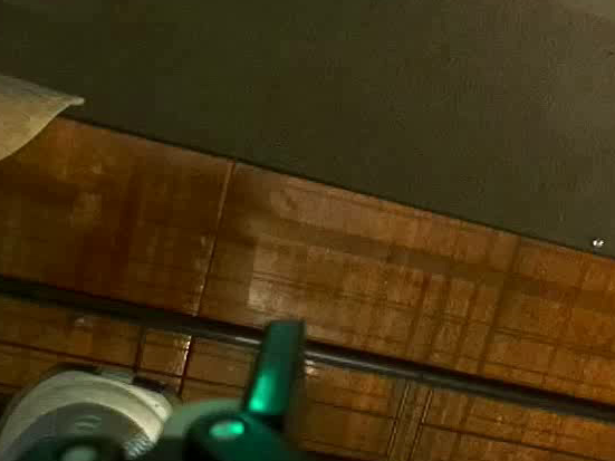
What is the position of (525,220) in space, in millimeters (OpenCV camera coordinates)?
(402, -18, 1485)

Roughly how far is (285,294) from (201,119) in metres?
0.773

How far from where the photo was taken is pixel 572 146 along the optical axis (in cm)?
145.8

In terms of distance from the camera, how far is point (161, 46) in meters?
1.395

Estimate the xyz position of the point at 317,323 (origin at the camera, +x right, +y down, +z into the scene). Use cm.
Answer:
(1.0, 8.1, 71.3)

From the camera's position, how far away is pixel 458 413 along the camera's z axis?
732 mm

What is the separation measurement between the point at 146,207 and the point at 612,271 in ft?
1.336

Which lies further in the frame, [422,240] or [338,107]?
[338,107]

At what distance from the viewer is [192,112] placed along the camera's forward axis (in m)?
1.419

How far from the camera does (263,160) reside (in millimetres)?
1439

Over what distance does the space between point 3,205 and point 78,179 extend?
0.064 metres

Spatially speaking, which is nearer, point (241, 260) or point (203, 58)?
point (241, 260)

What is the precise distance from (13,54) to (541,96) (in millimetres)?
895

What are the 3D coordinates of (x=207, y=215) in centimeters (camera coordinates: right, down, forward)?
(-8.2, -1.2, 68.9)

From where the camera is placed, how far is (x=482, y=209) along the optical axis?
58.15 inches

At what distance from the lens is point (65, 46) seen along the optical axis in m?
1.393

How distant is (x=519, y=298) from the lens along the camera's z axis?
71.3cm

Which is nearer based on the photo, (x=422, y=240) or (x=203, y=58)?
(x=422, y=240)

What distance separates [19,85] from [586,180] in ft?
3.567

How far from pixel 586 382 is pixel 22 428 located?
21.44 inches

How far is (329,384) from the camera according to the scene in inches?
28.46
